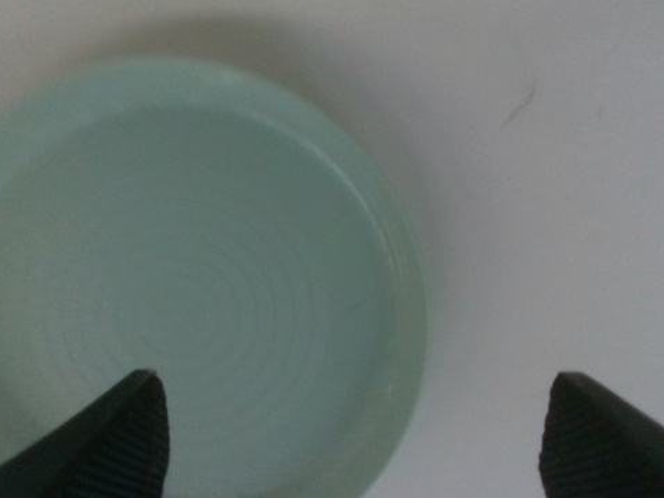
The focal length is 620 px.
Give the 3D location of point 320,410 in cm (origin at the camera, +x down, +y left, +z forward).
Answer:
(6.1, 0.4, 23.6)

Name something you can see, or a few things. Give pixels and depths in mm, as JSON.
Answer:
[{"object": "pale green bowl", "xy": [163, 277], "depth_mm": 232}]

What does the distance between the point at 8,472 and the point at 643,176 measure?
22.0 cm

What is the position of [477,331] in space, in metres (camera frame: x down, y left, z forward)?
(0.031, -0.055, 0.237)

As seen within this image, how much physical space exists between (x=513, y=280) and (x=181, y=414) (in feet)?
0.44

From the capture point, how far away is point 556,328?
235mm

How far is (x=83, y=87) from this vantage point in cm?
22.5

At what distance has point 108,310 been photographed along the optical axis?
23.5 cm

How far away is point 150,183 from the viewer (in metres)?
0.23

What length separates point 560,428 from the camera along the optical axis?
0.361 feet

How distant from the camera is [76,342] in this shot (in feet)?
0.78

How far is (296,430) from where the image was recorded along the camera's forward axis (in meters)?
0.24

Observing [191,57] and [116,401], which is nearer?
[116,401]

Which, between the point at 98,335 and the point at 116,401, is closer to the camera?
the point at 116,401

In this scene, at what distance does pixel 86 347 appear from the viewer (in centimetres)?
23.7

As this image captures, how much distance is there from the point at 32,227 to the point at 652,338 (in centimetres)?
23.4
